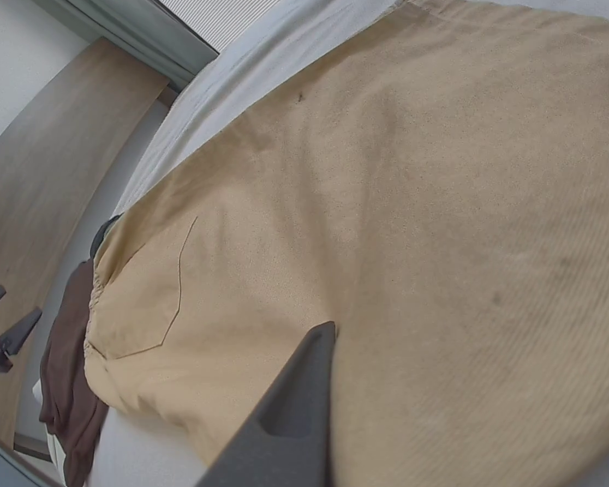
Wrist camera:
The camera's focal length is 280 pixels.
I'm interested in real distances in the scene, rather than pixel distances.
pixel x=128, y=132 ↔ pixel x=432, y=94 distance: 46.4 inches
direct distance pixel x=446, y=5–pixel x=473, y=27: 1.9 inches
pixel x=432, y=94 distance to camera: 5.3 inches
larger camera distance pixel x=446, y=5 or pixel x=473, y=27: pixel x=446, y=5
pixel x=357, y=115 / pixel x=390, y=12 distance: 4.7 inches
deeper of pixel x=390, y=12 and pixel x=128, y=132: pixel x=128, y=132
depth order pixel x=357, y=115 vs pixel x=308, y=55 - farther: pixel x=308, y=55
